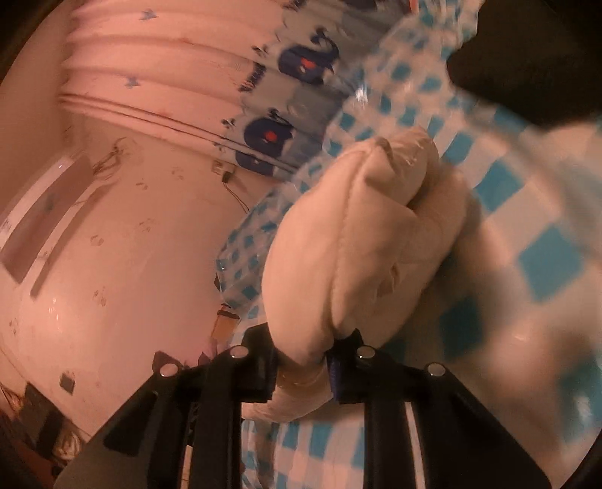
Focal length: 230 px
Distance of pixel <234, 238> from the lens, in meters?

1.041 m.

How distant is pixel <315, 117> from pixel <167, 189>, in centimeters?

109.5 cm.

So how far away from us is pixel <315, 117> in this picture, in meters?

0.895 m.

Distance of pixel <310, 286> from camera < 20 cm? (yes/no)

Yes.

